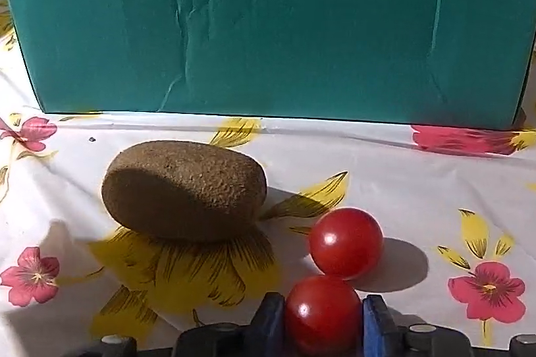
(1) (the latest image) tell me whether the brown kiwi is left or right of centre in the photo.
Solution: Left
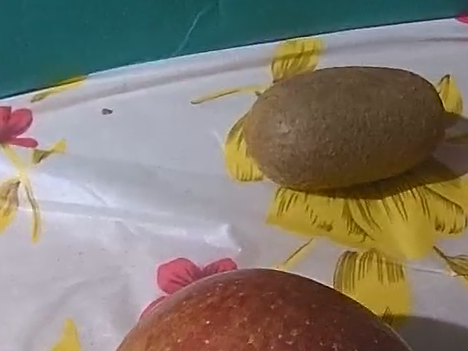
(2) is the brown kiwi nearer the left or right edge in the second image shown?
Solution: Right
